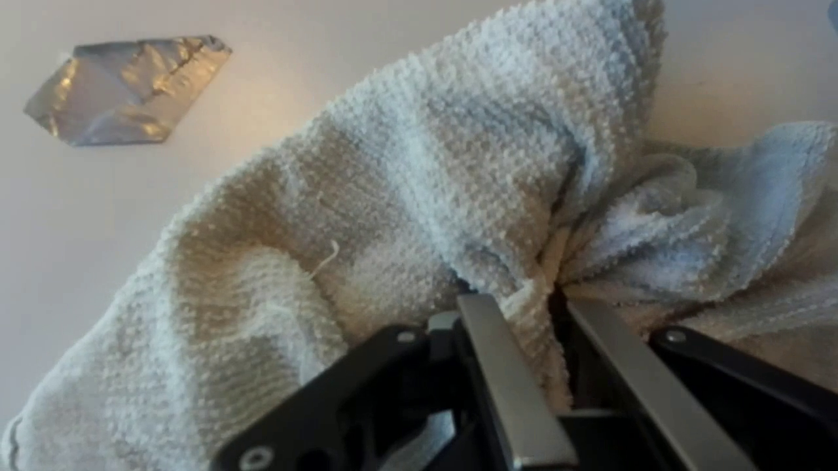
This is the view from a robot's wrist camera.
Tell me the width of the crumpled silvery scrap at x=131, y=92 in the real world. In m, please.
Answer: Close to 0.038 metres.
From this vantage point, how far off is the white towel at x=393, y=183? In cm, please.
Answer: 14.1 centimetres.
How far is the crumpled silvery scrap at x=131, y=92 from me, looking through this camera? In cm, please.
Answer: 17.6 centimetres or so.
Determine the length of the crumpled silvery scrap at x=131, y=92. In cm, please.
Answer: That's around 6.4 centimetres.
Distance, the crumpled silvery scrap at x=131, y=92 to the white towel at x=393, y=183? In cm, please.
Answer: Somewhere around 11.0 centimetres.
